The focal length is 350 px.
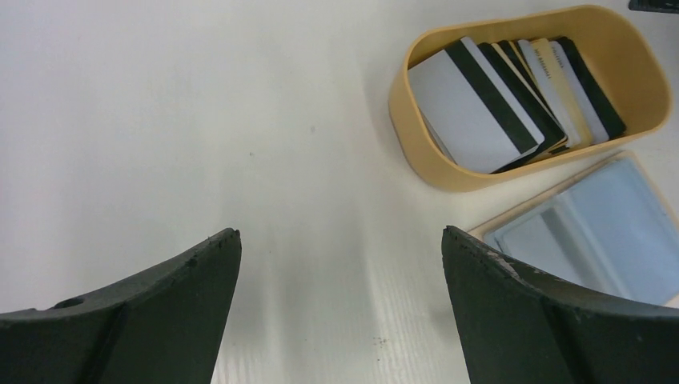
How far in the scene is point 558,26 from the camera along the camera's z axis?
0.832 feet

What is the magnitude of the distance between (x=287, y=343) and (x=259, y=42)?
19.7cm

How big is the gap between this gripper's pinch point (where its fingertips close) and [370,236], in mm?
71

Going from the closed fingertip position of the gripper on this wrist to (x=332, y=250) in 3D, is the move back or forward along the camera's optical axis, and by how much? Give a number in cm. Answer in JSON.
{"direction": "forward", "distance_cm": 6.2}

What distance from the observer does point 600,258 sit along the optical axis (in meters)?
0.23

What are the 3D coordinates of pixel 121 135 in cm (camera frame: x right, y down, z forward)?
(-13.6, -3.5, 20.9)

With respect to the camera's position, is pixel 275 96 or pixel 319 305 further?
pixel 275 96

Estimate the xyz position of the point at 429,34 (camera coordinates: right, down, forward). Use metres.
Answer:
(0.052, -0.098, 0.212)

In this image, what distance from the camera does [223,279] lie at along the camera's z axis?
0.13 metres

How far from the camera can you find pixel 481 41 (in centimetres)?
23.8

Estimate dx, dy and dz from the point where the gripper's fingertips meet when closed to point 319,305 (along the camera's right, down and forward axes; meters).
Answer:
(-0.013, 0.047, 0.053)

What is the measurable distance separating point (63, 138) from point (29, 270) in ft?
0.25

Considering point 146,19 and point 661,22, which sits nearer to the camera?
point 146,19

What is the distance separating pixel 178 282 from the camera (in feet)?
0.30

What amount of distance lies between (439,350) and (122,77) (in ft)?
0.85

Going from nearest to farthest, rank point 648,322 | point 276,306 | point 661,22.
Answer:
point 648,322 → point 276,306 → point 661,22

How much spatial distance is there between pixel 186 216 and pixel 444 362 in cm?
17.6

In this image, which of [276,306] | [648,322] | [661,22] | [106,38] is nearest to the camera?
[648,322]

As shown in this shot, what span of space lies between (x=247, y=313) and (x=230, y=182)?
3.06 inches

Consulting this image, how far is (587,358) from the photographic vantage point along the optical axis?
60mm

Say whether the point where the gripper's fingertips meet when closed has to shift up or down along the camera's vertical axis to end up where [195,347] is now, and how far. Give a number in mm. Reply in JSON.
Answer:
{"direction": "down", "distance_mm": 27}

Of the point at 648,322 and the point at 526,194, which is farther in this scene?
the point at 526,194

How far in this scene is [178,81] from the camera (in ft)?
0.73

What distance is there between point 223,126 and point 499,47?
196mm

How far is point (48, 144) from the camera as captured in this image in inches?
7.89

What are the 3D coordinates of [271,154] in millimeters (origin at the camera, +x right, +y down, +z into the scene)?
(-47, -25, 221)

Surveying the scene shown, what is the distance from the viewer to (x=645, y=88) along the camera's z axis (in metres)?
0.24
